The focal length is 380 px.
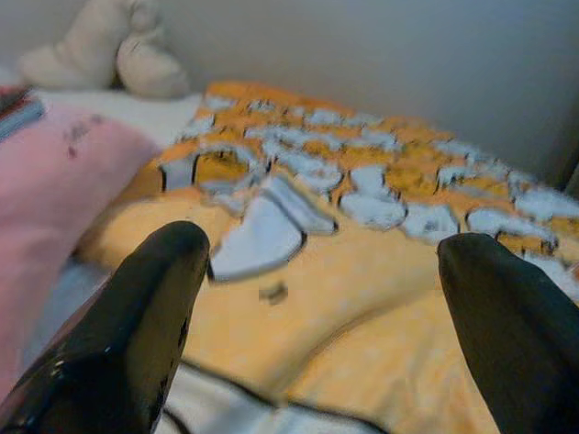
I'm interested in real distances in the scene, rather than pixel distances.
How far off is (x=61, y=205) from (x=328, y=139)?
674mm

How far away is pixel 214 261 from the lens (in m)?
0.325

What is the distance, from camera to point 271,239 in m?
0.351

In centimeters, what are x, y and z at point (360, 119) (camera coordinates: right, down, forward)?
(21.6, -29.8, 115.6)

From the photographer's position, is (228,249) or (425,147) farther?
(425,147)

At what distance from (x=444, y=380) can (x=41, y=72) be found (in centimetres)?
122.9

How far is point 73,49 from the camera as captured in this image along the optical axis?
3.507 ft

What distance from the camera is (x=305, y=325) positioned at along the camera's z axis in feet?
0.917

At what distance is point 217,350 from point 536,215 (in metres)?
0.610

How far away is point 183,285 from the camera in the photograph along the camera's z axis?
86mm

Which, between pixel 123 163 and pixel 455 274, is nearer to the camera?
pixel 455 274

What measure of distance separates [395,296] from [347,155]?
529 millimetres

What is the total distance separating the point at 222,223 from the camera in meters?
0.402

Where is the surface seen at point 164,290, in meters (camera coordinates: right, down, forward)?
(-0.024, 0.014, 0.073)

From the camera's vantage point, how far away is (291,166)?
692mm

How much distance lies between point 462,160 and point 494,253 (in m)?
0.903

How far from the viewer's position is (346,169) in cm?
71.9

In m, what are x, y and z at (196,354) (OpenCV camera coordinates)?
(-0.064, 0.094, 0.257)

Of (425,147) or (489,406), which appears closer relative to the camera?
(489,406)

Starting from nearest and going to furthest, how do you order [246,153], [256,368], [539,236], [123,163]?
[256,368] < [123,163] < [539,236] < [246,153]

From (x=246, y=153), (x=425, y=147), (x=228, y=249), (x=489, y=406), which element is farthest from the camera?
(x=425, y=147)

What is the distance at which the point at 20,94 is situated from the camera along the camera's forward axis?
363 mm

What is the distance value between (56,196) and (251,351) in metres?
0.205
